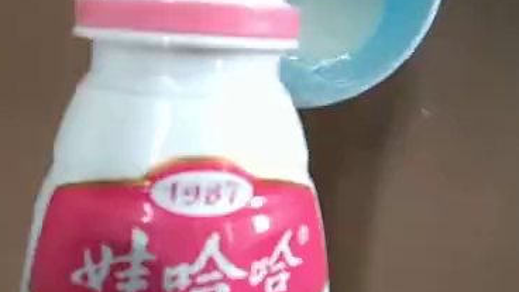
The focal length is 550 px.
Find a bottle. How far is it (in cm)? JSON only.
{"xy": [182, 256], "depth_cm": 7.7}
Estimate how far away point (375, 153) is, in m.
0.226
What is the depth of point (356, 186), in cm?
22.9
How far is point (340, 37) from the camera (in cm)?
21.3
